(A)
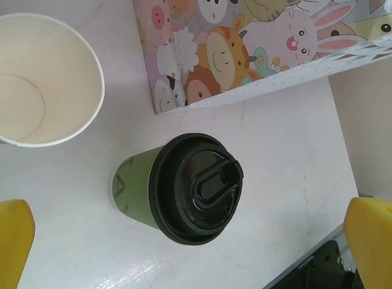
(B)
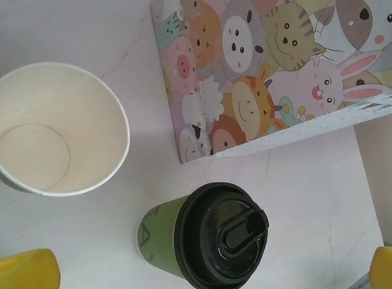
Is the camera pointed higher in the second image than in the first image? yes
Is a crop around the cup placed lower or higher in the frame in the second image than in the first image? lower
